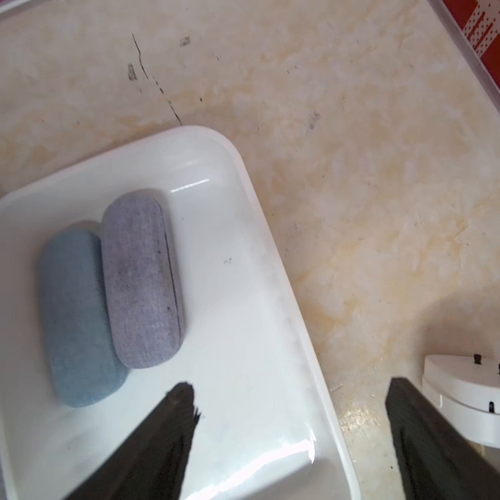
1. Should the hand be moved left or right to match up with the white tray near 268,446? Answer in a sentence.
Compared with the jaws, the white tray near 268,446 is off to the left.
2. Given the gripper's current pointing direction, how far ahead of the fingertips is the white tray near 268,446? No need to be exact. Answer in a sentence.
Only counting the approach direction, the white tray near 268,446 is forward of the fingertip plane by 10 cm.
